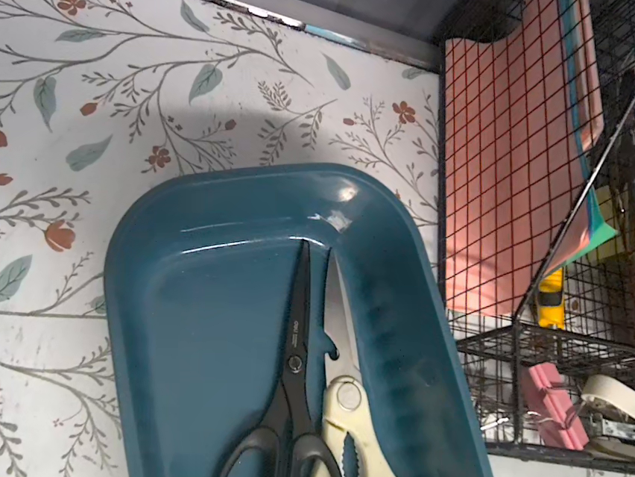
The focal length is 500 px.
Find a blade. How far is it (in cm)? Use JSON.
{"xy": [342, 363], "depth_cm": 30.0}
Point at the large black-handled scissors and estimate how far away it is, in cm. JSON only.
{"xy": [287, 438], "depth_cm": 27.8}
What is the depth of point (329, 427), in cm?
28.5
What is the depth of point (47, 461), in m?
0.25
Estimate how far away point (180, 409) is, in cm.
27.2
